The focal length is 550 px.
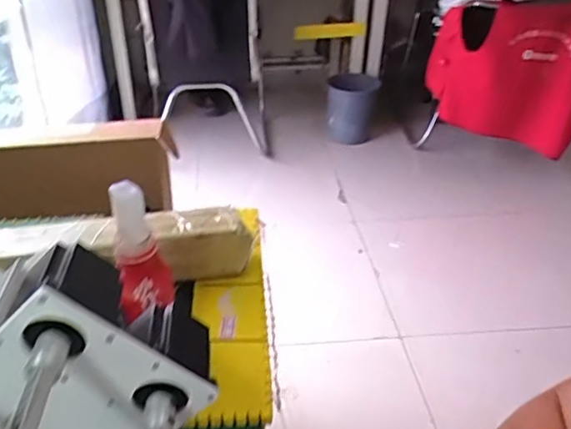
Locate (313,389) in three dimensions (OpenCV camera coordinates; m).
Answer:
(0.075, 0.483, 1.536)

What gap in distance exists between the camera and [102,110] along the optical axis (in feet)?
8.781

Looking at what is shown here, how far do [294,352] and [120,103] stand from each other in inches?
69.98

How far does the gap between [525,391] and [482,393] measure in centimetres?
13.1

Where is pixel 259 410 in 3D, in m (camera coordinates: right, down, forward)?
(-0.024, 0.176, 0.499)

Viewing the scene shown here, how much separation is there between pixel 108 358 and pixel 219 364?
19.9 cm

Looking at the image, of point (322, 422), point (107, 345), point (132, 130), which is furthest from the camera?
point (322, 422)

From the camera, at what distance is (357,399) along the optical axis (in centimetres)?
154.1

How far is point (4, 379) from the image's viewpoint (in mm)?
373

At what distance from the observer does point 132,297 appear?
0.535 m

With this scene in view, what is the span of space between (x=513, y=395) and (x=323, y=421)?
0.605m

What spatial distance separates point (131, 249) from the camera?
512mm

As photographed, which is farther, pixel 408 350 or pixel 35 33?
pixel 35 33

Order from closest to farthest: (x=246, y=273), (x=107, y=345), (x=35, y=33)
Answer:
1. (x=107, y=345)
2. (x=246, y=273)
3. (x=35, y=33)

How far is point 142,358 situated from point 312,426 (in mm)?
1236

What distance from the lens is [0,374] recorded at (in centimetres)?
37.2

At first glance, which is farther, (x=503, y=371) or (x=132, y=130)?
(x=503, y=371)

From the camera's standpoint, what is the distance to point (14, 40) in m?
2.434

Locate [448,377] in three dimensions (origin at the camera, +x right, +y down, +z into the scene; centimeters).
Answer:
(48.4, 48.7, 167.8)

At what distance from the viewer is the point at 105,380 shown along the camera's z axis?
0.355m

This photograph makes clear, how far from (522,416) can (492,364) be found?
1.373 metres

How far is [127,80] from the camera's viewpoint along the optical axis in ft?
9.023
